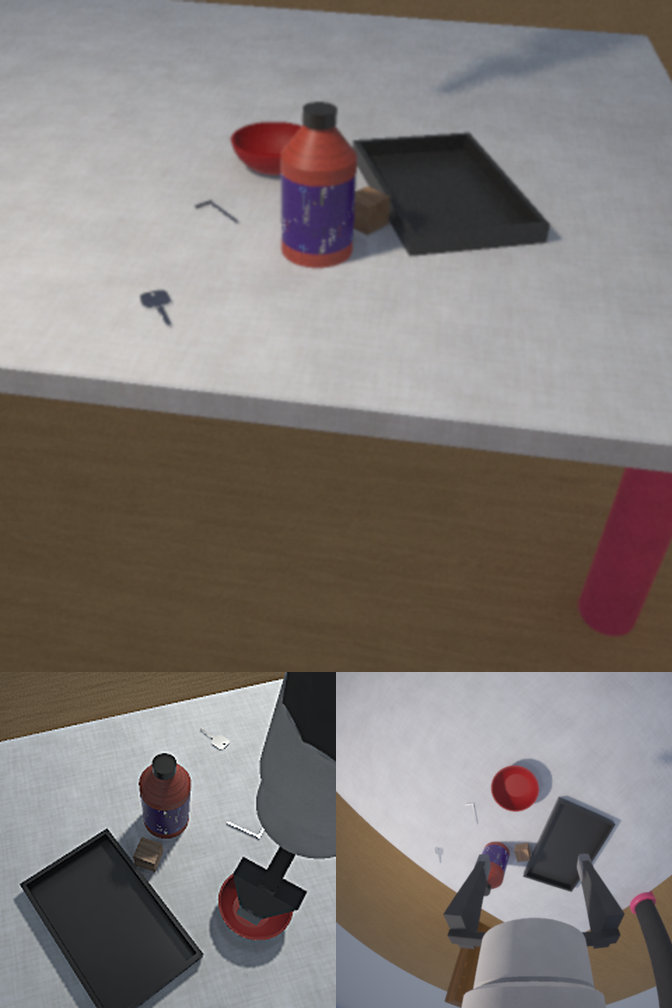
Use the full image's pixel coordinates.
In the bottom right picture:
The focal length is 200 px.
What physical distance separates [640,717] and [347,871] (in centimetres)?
281.5

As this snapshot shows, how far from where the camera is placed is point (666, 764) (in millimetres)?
320

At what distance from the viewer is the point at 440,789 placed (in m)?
0.455

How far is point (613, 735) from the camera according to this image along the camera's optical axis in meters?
0.325

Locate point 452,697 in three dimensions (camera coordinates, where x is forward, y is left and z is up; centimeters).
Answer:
(34.4, 11.9, 29.7)

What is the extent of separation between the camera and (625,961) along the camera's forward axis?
6.425ft

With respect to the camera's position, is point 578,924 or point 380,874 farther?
point 380,874

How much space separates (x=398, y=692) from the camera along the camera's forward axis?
0.347m

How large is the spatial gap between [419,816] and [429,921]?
6.265 feet

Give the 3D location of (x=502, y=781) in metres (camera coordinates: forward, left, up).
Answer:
(0.413, 0.005, 0.123)

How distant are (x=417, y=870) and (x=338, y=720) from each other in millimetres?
1404

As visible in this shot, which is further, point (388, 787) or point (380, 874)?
point (380, 874)

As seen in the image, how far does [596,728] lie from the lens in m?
0.327

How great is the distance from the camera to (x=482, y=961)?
0.274 ft

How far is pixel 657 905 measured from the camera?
1400 millimetres

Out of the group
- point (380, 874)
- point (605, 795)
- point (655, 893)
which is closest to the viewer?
point (605, 795)

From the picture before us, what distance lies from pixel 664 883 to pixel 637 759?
1508mm
